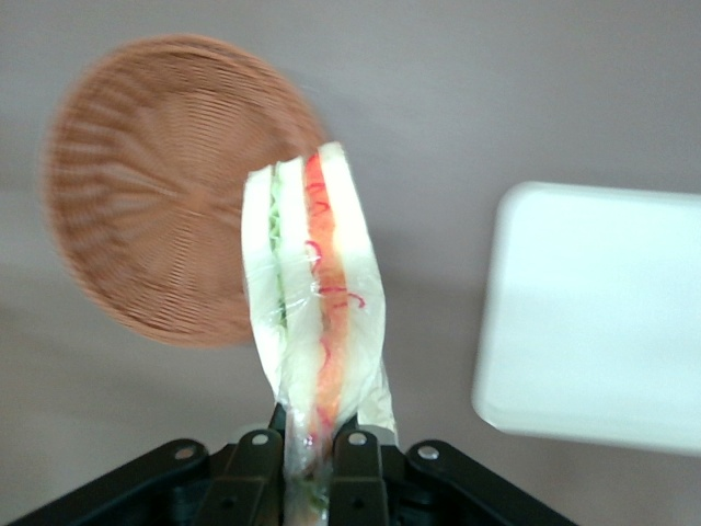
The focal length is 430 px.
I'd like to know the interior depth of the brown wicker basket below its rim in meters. 0.05
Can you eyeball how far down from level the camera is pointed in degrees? 79
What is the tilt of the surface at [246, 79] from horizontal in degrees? 65
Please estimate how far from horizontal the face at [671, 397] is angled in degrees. 1
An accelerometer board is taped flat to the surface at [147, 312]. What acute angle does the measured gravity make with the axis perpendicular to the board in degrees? 51
